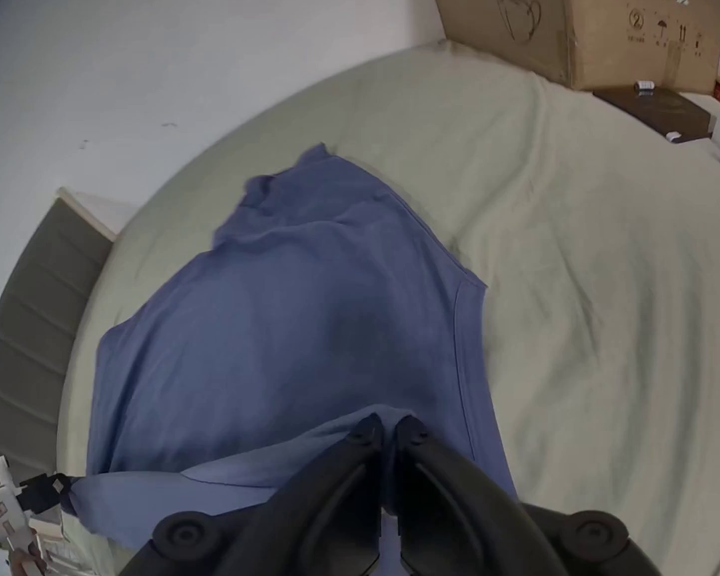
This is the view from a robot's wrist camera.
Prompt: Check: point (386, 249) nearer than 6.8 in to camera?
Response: No.

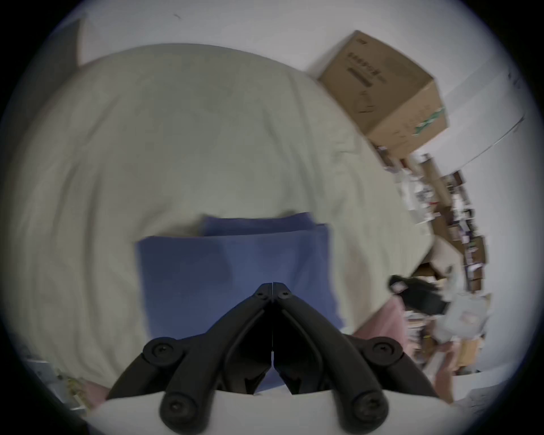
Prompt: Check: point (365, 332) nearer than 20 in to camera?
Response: Yes.

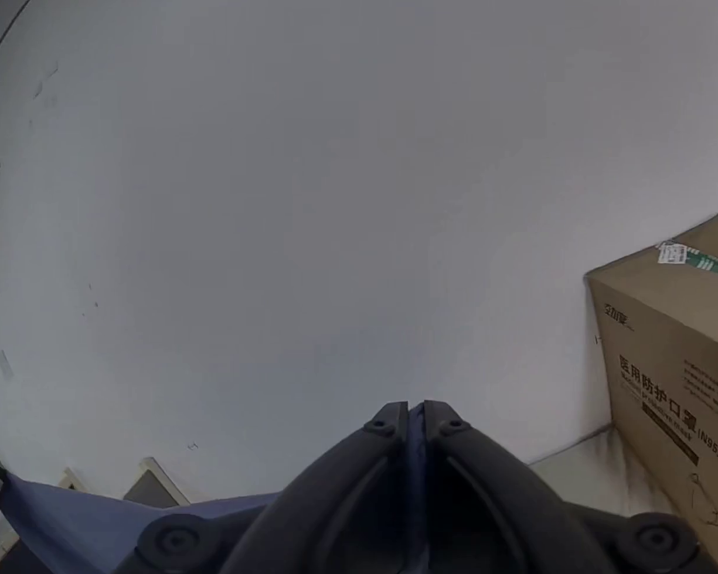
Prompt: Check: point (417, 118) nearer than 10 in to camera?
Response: No.

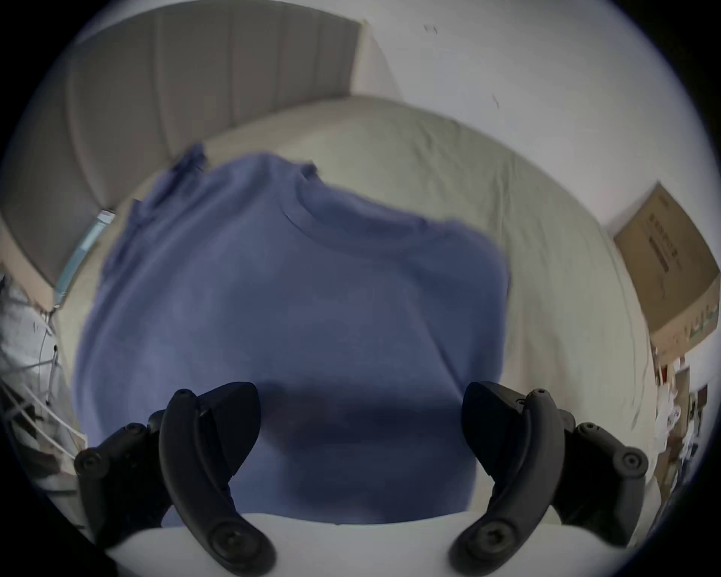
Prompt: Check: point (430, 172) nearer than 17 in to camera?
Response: Yes.

